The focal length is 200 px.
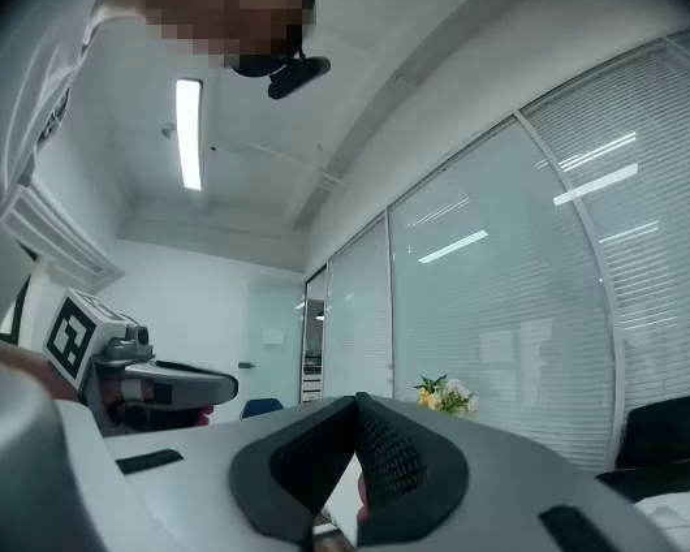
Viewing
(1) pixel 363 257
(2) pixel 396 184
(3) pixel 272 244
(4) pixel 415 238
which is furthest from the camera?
(3) pixel 272 244

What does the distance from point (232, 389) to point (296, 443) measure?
15.0 centimetres

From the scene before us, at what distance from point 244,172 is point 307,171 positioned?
0.991 metres

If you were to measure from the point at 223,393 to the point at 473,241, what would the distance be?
1.052 metres

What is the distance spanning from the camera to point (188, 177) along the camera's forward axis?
1.670m

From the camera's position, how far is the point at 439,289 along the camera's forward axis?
97.0cm

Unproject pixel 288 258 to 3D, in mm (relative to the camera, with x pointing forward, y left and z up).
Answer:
(3274, 954, 303)

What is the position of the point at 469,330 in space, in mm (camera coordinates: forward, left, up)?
(766, -559, -234)

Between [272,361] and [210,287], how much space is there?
1.401 metres

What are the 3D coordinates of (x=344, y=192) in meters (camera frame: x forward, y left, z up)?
(2.479, 0.014, 1.090)

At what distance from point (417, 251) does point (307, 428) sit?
1.226m

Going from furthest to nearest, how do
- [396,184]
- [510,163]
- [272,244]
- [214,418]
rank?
1. [272,244]
2. [214,418]
3. [396,184]
4. [510,163]

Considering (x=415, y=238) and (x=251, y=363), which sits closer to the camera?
(x=415, y=238)

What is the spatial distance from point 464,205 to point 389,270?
2.091ft

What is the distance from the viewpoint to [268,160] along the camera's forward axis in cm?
238.4

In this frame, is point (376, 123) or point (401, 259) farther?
point (376, 123)

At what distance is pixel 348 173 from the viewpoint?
253.5cm

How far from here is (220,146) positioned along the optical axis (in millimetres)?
2043

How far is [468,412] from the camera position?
1.770ft

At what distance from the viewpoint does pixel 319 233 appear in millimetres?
3031

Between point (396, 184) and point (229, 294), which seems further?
point (229, 294)

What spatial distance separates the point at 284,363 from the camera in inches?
104.96

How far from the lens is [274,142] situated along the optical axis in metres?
2.143
